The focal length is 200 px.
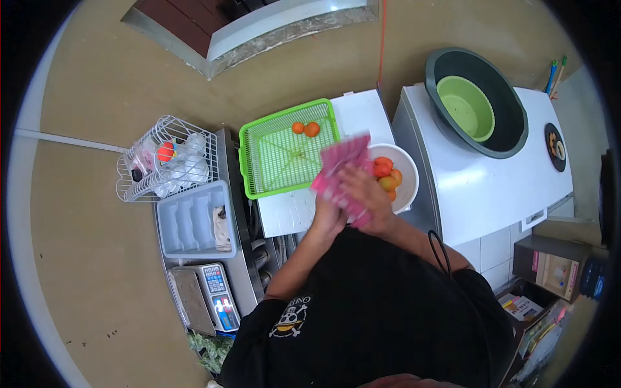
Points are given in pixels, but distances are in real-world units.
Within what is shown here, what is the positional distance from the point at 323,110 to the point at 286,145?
18.3cm

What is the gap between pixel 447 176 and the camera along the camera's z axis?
0.509 meters

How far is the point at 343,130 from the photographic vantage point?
651 millimetres

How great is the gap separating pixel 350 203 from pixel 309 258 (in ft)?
0.484

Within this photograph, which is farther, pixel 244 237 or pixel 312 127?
pixel 244 237

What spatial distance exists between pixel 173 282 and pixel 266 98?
2.958 ft

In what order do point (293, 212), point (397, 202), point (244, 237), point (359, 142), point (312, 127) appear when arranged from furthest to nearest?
1. point (244, 237)
2. point (293, 212)
3. point (312, 127)
4. point (397, 202)
5. point (359, 142)

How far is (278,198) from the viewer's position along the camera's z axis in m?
0.700

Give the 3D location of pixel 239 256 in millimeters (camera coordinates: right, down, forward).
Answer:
(-273, 218, 723)

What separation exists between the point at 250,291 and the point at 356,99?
848mm

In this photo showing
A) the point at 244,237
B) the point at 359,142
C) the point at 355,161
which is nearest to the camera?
the point at 359,142

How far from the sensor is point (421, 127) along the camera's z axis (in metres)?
0.542

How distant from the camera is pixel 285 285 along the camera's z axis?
38.6cm

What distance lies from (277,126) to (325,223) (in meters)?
0.495

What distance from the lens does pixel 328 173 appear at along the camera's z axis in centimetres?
30.6

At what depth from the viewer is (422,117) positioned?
534 millimetres

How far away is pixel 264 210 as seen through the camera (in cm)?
71.9

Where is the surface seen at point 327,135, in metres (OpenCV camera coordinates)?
(0.062, -0.227, 0.663)

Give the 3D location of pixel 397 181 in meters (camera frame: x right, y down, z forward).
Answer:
(0.259, -0.058, 0.547)

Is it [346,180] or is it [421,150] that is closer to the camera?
[346,180]

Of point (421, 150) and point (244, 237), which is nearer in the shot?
point (421, 150)

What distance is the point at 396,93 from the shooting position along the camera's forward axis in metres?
0.685

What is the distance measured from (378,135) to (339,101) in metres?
0.190
